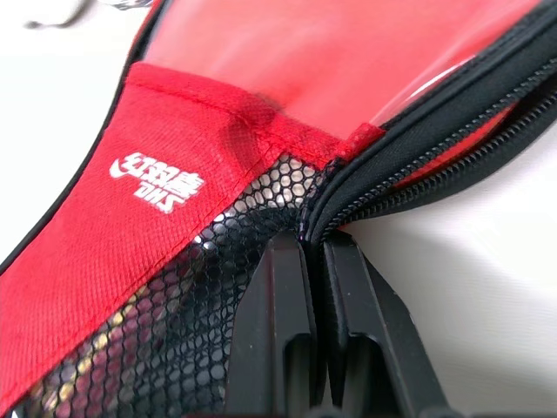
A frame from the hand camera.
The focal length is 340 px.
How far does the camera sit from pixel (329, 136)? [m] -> around 0.097 meters
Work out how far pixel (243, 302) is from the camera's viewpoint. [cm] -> around 6.7 centimeters
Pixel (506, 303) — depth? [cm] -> around 8.3 centimeters
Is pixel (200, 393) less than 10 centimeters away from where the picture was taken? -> yep
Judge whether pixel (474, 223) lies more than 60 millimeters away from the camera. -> yep
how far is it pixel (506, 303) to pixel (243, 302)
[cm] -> around 6.5 centimeters
